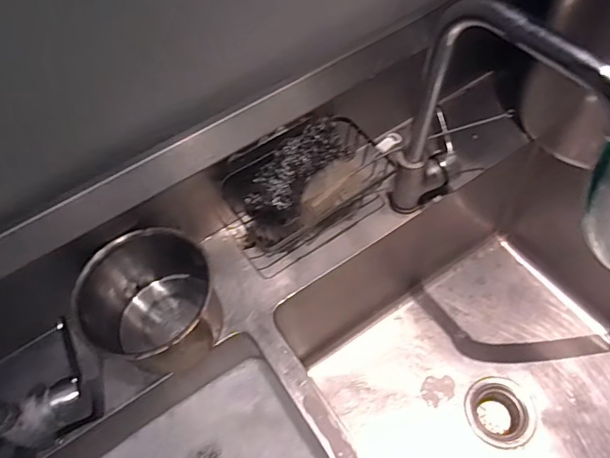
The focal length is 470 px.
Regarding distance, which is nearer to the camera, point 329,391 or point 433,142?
point 433,142

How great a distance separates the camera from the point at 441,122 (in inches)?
24.99

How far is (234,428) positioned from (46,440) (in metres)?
0.22

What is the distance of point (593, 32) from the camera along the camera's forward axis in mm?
568

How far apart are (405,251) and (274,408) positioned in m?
0.40

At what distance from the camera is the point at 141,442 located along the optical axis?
628 millimetres

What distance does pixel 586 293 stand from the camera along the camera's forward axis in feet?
2.85

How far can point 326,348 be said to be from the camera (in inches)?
33.93

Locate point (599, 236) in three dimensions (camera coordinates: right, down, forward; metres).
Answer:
(0.272, 0.007, 0.426)

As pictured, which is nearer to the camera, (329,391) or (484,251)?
(329,391)

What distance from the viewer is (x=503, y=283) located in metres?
0.91

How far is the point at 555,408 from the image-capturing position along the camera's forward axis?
781mm

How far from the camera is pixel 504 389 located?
803 mm

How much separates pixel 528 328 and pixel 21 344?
2.686 ft

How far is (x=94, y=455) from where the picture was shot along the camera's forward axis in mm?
648

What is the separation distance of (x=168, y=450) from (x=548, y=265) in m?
0.75

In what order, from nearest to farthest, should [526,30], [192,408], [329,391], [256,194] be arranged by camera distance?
[526,30]
[256,194]
[192,408]
[329,391]

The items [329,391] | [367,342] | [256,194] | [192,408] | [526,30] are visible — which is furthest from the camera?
[367,342]

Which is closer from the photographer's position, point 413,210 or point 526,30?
point 526,30

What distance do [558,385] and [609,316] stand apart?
0.17m

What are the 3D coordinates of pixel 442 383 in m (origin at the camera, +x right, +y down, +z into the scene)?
(0.242, 0.272, 0.817)

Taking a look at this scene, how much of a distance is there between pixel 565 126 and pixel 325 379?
0.55 m

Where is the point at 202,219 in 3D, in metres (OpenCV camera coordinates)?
(-0.135, -0.013, 0.618)
